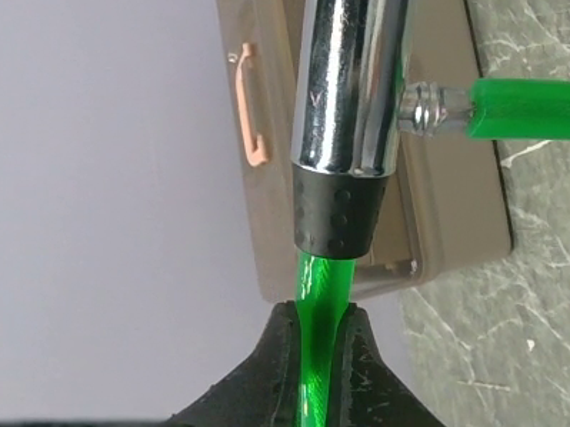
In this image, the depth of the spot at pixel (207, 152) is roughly 810 millimetres.
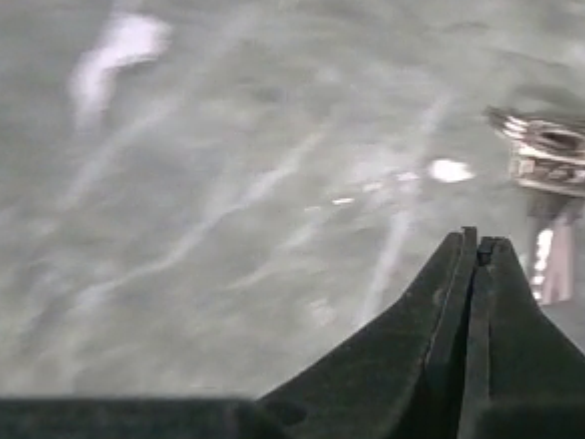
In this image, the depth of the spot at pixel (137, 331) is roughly 233 millimetres.
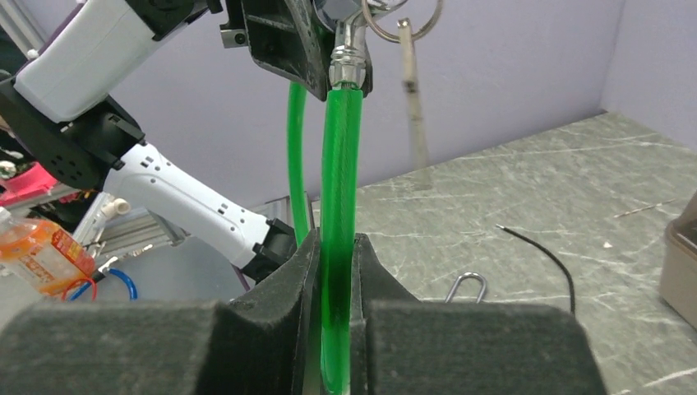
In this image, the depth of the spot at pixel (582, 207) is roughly 594 millimetres.
